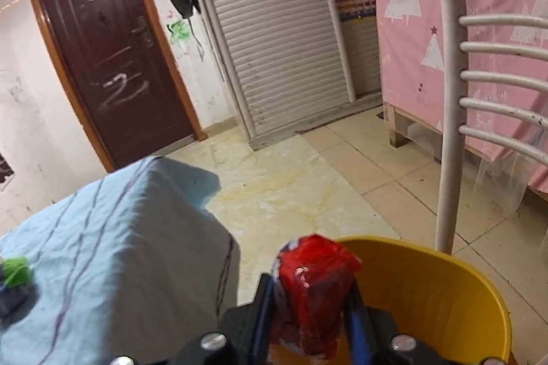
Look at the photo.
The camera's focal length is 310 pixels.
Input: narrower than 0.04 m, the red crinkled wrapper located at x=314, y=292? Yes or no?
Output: yes
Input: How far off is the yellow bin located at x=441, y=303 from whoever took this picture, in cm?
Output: 27.5
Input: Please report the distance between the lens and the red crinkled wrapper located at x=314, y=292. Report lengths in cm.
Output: 9.7
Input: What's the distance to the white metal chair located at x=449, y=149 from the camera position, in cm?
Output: 37.4
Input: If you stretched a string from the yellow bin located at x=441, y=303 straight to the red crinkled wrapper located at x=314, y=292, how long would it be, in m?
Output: 0.231
